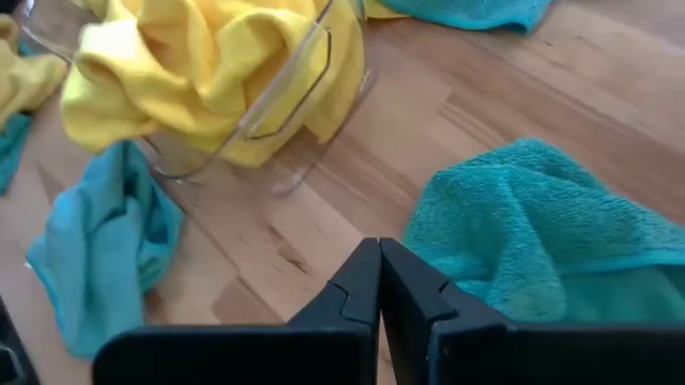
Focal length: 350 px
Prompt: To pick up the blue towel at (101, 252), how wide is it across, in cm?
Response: 14.0 centimetres

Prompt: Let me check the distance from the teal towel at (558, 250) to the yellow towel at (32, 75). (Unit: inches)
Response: 21.9 inches

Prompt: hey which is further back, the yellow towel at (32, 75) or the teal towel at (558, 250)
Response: the yellow towel

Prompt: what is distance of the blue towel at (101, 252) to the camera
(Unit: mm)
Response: 286 millimetres

